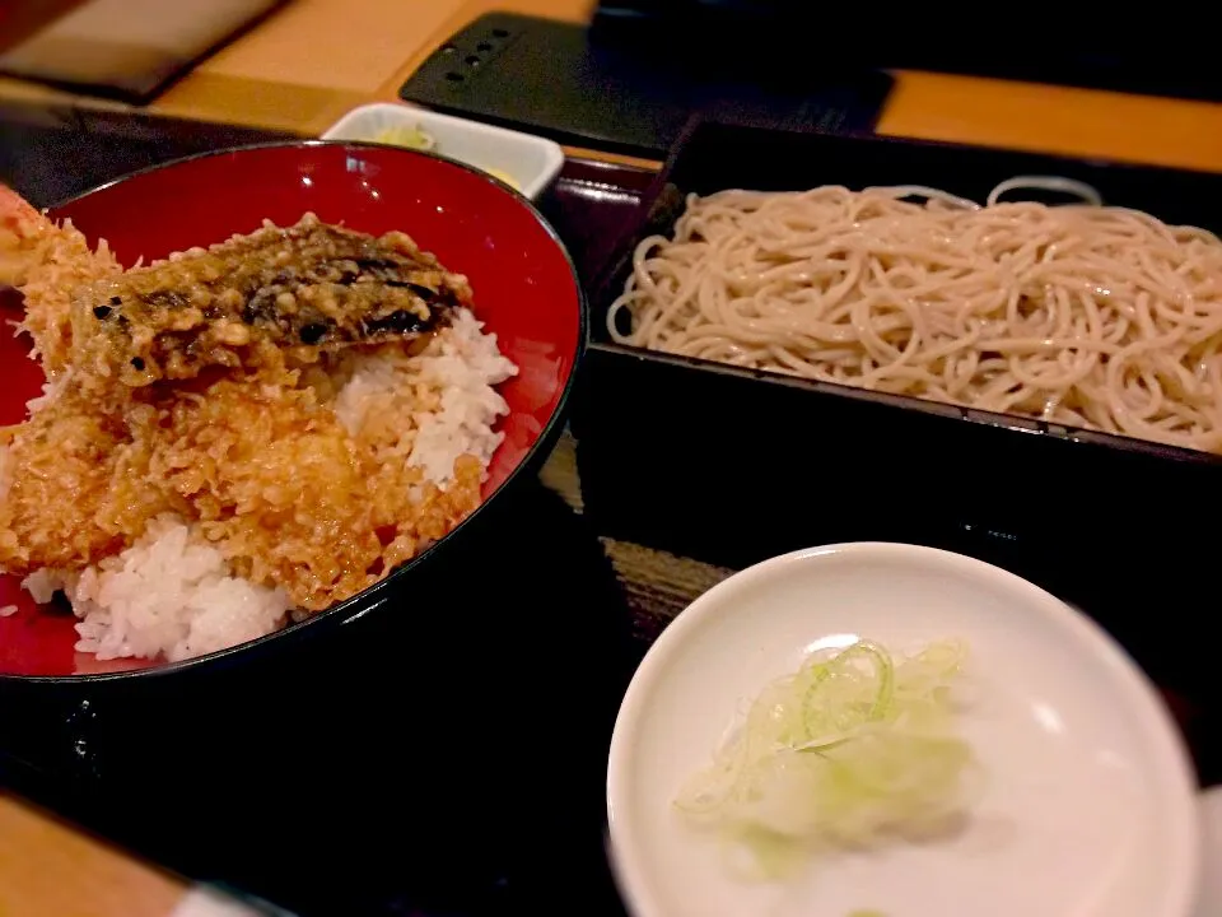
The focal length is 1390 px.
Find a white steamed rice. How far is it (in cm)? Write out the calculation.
Location: (199, 577)
Edge pixels: (80, 650), (504, 359)
Apparent size = √((504 - 80)² + (650 - 359)²) = 514 px
Real size ≈ 11.6 cm
Distance = focal length · real size / apparent size = 1390 · 11.6 / 514 = 31.4 cm
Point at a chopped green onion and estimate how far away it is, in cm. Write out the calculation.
Location: (838, 758)
Edge pixels: (698, 822), (952, 702)
Apparent size = √((952 - 698)² + (822 - 702)²) = 281 px
Real size ≈ 5.1 cm
Distance = focal length · real size / apparent size = 1390 · 5.1 / 281 = 25.2 cm
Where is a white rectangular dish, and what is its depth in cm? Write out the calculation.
Location: (462, 143)
Edge pixels: (345, 115), (561, 166)
Apparent size = √((561 - 345)² + (166 - 115)²) = 222 px
Real size ≈ 7.5 cm
Distance = focal length · real size / apparent size = 1390 · 7.5 / 222 = 47.0 cm
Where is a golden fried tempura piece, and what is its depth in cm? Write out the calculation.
Location: (260, 302)
Edge pixels: (77, 333), (458, 275)
Apparent size = √((458 - 77)² + (333 - 275)²) = 385 px
Real size ≈ 9.1 cm
Distance = focal length · real size / apparent size = 1390 · 9.1 / 385 = 32.9 cm
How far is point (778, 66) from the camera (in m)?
0.516
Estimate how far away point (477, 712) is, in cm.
31.6
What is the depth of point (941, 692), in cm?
26.0
